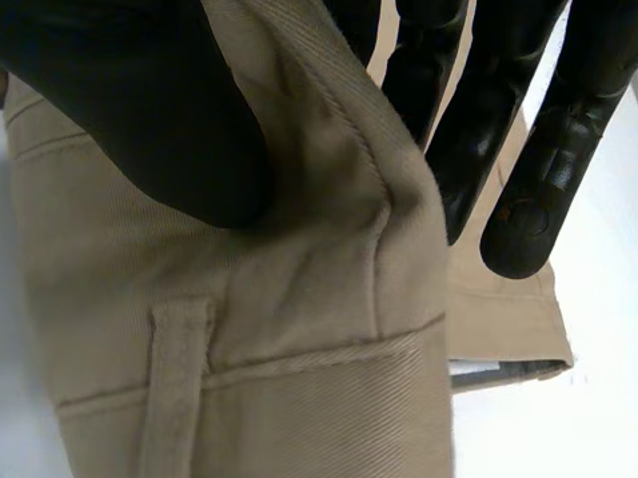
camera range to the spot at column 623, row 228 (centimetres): 47.7
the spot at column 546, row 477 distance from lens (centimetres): 29.7
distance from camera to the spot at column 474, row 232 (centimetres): 30.5
